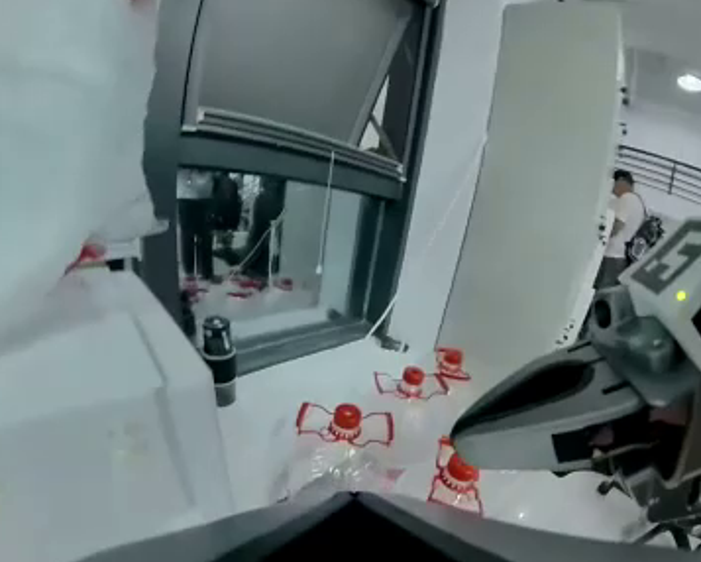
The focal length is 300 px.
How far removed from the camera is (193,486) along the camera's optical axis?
0.430ft

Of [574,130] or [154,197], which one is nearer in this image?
[154,197]

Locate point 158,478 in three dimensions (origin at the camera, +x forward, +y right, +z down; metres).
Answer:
(0.113, -0.100, 0.095)

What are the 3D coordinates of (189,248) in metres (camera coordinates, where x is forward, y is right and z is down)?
(0.786, -0.443, -0.103)

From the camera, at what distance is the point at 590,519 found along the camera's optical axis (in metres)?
0.757

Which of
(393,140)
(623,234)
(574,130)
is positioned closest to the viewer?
(574,130)

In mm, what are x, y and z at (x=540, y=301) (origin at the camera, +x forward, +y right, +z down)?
(876, 617, 44)

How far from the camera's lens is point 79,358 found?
0.358 feet

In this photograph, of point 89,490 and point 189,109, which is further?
point 189,109

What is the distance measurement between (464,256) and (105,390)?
110.1cm

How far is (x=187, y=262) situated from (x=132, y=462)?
31.06 inches

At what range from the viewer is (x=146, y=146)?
538 millimetres

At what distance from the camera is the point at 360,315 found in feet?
4.560

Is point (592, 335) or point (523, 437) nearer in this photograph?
point (523, 437)

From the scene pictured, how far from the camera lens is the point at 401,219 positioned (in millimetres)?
1208

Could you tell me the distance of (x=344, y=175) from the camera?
3.151 ft

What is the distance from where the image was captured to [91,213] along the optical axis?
15.6 centimetres

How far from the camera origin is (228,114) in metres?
0.672

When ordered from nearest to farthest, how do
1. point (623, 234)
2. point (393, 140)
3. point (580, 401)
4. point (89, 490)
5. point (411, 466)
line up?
point (89, 490) < point (580, 401) < point (411, 466) < point (393, 140) < point (623, 234)

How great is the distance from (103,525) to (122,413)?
67mm

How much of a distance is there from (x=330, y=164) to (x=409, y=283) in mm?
573

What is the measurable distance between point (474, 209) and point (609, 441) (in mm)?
1022

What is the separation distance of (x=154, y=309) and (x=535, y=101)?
1.152m
